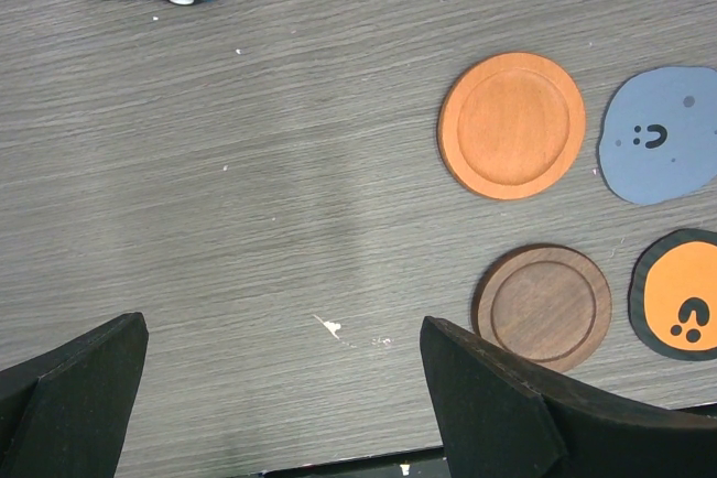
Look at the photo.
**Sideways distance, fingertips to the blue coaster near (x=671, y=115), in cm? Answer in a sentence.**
The left/right displacement of the blue coaster near (x=671, y=115) relative to the tool tip is 24.3 cm right.

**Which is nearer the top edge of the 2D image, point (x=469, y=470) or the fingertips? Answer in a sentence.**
The fingertips are nearer the top of the 2D image than point (x=469, y=470).

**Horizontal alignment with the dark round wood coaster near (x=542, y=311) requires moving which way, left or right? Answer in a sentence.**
In this image, the dark round wood coaster near (x=542, y=311) sits on the gripper's right.

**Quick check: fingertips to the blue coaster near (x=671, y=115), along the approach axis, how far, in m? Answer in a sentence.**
For the fingertips to be even with the blue coaster near (x=671, y=115), the arm must advance 0.179 m.

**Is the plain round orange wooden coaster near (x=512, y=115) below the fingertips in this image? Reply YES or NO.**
NO.

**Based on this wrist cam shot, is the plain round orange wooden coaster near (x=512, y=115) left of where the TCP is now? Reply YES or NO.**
NO

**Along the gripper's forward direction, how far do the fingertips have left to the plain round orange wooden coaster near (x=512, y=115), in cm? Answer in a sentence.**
Ignoring sideways offset, the plain round orange wooden coaster near (x=512, y=115) is ahead of the fingertips along the approach axis by 17.8 cm.

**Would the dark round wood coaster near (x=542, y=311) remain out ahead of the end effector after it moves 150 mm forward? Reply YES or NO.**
NO

